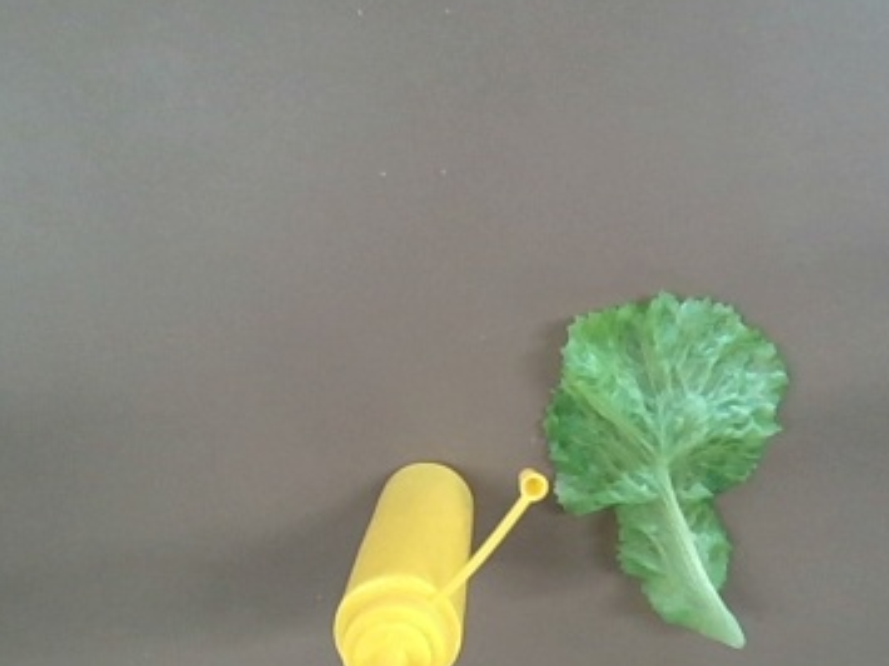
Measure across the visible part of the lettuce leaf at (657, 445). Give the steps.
Real span ≈ 13.8 cm
Opposite edges: (635, 577), (683, 298)
Span in pixels = √((683 − 635)² + (577 − 298)²) = 283 px
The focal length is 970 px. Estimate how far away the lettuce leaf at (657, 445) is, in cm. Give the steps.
Depth = focal length × real span / span in pixels = 970 × 13.8 / 283 = 47.3 cm
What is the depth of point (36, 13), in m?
0.448
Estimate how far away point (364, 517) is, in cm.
49.5
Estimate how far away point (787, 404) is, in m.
0.477
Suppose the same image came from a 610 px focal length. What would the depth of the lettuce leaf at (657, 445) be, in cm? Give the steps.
Depth = focal length × real span / span in pixels = 610 × 13.8 / 283 = 29.7 cm
